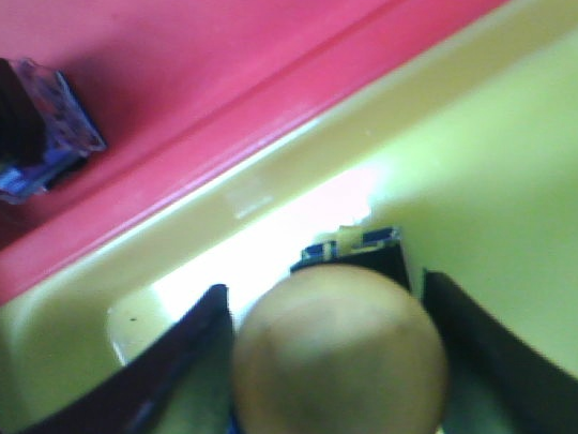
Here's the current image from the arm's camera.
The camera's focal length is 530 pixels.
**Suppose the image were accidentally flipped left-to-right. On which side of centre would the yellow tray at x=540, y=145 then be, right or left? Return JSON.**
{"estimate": "left"}

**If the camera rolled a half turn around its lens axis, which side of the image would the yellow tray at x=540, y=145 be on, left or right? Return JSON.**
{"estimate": "left"}

